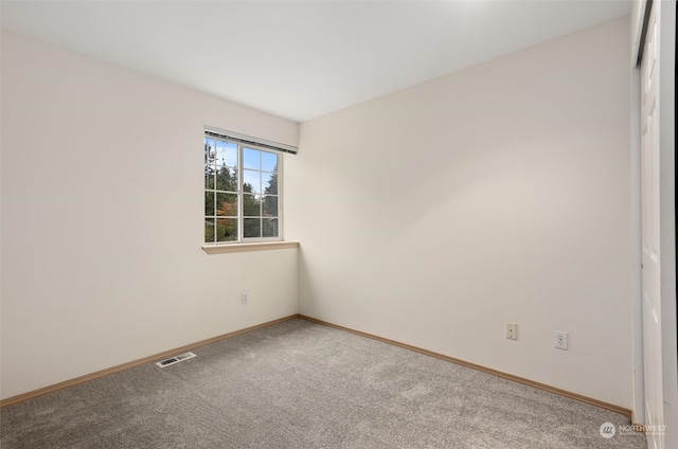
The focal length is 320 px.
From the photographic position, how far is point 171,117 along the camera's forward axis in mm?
2840

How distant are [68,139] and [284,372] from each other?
230 cm

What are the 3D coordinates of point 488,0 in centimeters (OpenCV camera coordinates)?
(84, -126, 182)

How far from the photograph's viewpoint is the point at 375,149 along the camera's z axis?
3.18 m

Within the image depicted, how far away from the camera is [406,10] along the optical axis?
74.4 inches

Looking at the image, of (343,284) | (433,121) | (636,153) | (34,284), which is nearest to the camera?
(636,153)

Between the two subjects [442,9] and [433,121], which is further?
[433,121]

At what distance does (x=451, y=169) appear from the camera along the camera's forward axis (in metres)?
2.65

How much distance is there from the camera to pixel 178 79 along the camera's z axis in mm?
2789

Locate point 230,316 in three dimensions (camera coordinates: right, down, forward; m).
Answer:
(-1.09, 0.92, 3.26)

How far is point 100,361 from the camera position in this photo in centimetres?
243

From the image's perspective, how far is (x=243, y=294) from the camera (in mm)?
3355

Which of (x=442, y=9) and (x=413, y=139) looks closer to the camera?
(x=442, y=9)

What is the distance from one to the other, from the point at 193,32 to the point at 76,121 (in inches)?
43.2

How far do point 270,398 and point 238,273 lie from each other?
4.94 feet

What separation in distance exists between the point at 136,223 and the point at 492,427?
2866mm

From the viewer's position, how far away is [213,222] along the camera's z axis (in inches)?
130

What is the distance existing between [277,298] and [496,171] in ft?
8.52

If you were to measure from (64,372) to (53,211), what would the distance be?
3.70 ft

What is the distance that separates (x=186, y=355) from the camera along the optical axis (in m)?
2.80

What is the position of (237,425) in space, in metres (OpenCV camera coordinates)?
(-0.57, 1.13, 1.82)

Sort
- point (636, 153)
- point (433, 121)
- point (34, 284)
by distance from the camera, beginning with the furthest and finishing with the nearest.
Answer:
point (433, 121)
point (34, 284)
point (636, 153)
